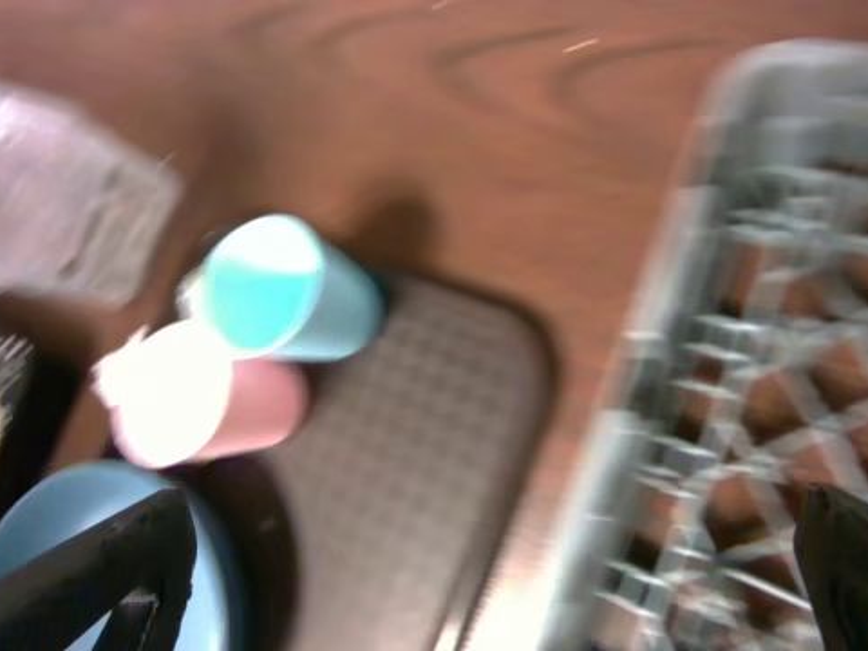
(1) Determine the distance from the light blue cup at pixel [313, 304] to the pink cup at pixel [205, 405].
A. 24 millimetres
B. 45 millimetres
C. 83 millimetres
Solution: C.
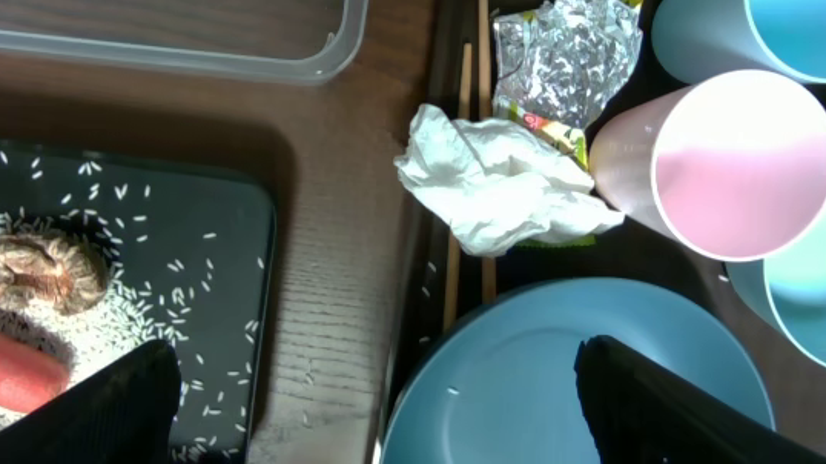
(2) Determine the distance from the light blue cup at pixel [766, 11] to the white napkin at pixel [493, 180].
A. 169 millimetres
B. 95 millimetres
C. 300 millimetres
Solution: A.
